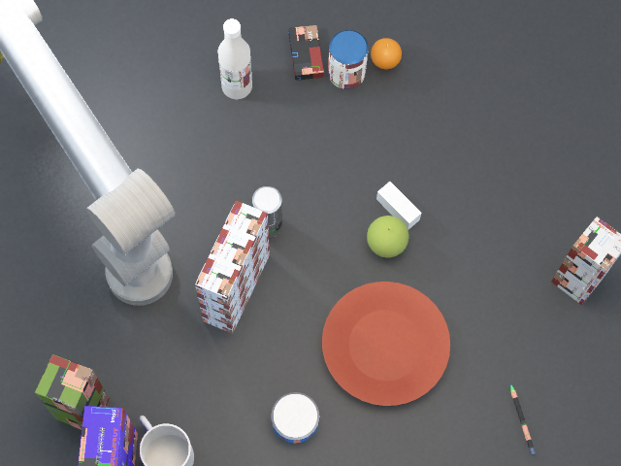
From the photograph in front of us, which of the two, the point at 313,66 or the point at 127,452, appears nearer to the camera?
the point at 127,452

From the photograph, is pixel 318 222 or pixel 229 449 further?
pixel 318 222

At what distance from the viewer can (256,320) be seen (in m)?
2.330

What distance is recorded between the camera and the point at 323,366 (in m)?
2.302

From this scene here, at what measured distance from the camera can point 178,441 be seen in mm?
2246

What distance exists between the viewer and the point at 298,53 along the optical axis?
249.9 centimetres

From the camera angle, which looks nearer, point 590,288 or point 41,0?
point 590,288

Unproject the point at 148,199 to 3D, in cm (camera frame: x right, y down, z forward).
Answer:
(-24.4, -5.0, 192.1)

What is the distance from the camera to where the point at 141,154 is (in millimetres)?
2443

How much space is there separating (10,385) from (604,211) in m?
1.147

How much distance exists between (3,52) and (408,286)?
826 millimetres

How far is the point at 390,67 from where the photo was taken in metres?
2.487

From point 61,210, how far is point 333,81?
0.579m

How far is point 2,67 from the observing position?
2504 millimetres

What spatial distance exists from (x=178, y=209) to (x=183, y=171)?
0.257 ft

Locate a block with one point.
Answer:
(398,205)

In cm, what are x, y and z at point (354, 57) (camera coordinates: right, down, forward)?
(8.3, -33.0, 239.9)

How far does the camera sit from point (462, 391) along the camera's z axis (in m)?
2.289
